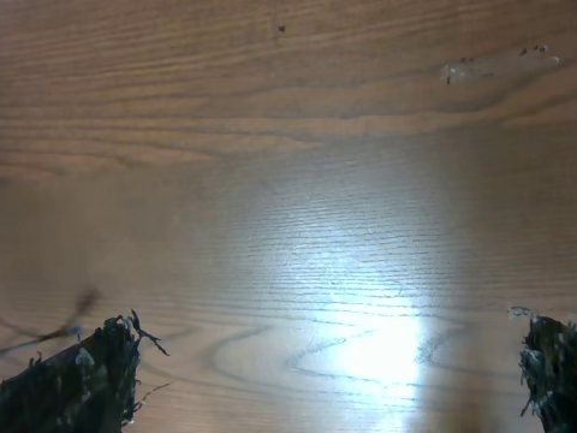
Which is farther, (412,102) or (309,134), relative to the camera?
(309,134)

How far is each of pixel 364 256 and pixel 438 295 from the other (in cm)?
7.5

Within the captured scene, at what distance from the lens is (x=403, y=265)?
345 mm

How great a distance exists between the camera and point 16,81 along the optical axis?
0.399 metres

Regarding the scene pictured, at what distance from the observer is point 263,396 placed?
43.8 centimetres

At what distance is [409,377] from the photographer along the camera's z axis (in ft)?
1.243

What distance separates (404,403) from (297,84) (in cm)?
32.7

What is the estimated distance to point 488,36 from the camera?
0.891ft

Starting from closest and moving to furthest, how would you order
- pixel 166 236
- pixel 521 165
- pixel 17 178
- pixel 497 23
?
pixel 497 23 → pixel 521 165 → pixel 166 236 → pixel 17 178

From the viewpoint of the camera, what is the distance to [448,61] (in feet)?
0.933

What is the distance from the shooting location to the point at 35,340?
512 millimetres

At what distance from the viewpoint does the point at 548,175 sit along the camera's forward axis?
0.287 metres

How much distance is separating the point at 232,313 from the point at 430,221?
22.2cm

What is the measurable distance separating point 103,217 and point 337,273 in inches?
9.79

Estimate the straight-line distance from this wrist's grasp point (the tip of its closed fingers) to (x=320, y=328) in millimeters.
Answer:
307

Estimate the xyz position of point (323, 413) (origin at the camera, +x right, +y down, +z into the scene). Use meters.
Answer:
(0.040, 0.214, 0.423)

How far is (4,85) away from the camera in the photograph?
405 millimetres

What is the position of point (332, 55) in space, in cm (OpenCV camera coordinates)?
(3.6, -12.8, 30.8)

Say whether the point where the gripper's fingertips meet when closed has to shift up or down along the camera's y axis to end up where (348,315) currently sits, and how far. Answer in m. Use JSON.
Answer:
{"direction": "down", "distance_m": 0.062}

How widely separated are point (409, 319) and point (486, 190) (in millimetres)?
138

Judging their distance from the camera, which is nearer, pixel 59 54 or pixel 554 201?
pixel 554 201

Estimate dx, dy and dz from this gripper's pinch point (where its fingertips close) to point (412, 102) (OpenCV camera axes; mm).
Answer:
(91, -124, 206)

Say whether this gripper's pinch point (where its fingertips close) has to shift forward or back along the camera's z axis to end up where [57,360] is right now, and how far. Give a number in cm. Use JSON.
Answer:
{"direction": "back", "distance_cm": 1.8}

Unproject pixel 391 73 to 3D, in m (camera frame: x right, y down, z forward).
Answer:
(0.081, -0.112, 0.299)

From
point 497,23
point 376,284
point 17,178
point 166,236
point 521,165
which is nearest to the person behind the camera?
point 497,23

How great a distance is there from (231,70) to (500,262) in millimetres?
282

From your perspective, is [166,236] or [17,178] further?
[17,178]
